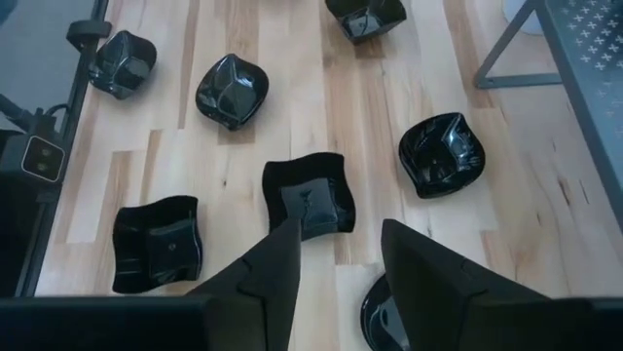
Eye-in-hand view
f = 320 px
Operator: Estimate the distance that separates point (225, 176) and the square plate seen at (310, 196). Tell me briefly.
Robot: Roughly 10.6 cm in a straight line.
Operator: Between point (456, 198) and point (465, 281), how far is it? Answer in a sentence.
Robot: It's about 31.0 cm.
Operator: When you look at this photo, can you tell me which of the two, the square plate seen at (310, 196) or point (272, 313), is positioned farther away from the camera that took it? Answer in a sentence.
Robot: The square plate seen at (310, 196) is the farther one.
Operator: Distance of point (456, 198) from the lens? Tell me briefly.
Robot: About 34.7 cm.
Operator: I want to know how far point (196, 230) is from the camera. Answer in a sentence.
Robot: Its depth is about 33.1 cm.
